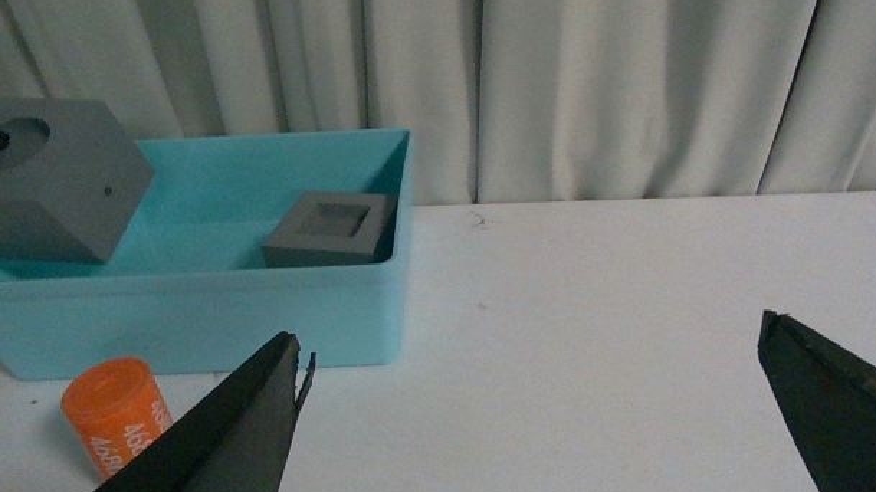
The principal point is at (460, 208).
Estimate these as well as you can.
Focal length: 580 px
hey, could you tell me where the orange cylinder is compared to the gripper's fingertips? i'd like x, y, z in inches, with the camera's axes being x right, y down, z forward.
(-8.1, 3.5, 8.7)
